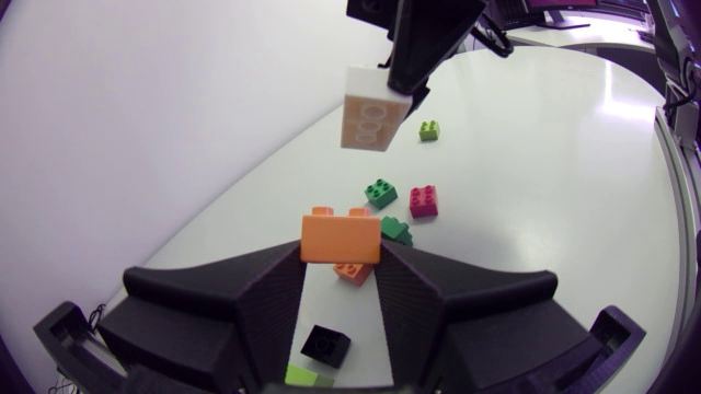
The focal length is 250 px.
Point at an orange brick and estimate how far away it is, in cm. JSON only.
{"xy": [340, 238], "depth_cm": 10.5}
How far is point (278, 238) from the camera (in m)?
0.369
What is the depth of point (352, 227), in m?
0.107
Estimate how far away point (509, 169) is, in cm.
26.8
